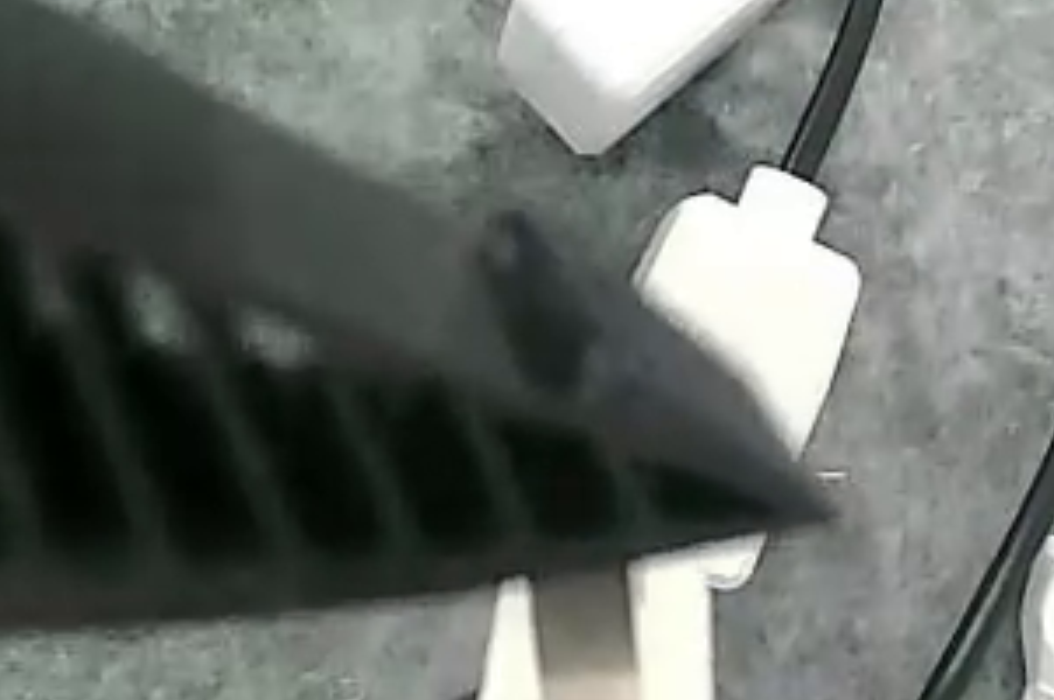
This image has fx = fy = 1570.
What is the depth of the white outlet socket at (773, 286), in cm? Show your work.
True size ≈ 3.0 cm
Opposite edges: (690, 200), (842, 359)
Size in the image = √((842 − 690)² + (359 − 200)²) = 220 px
Distance from the camera = focal length × true size / size in the image = 1570 × 3.0 / 220 = 21.4 cm
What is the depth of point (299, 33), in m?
0.218
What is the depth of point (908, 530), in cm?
24.0
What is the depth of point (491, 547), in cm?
6.0
